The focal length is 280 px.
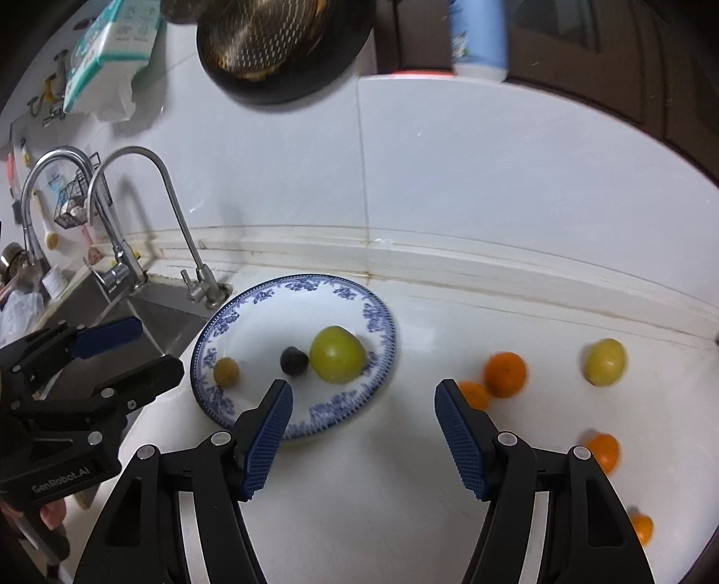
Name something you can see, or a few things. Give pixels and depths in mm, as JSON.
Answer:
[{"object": "white counter", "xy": [382, 494], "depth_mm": 168}, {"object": "large green fruit", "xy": [337, 354], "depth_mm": 218}, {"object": "small yellow-brown fruit", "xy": [226, 371], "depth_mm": 232}, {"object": "small dark fruit", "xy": [295, 360], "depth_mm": 239}, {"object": "blue-and-white plate", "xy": [382, 315], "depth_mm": 289}]

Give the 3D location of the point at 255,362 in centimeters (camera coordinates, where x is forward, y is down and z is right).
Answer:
(26.3, 5.5, -11.0)

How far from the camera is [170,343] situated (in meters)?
0.321

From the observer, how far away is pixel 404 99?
0.707 feet

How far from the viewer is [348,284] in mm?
330

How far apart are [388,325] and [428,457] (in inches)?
5.30

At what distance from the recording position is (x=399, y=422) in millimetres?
212

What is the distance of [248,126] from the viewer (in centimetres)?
27.3

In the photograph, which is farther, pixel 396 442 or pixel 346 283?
pixel 346 283

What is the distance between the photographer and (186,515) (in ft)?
0.474

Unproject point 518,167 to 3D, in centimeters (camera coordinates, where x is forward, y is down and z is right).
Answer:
(22.5, -14.4, 15.8)

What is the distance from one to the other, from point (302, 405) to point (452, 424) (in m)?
0.160

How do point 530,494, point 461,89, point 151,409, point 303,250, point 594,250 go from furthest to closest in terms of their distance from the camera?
point 303,250
point 594,250
point 151,409
point 461,89
point 530,494

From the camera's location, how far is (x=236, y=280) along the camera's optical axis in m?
0.385

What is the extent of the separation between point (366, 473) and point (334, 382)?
0.080 meters

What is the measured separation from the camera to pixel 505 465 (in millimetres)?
63

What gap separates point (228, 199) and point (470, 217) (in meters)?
0.339
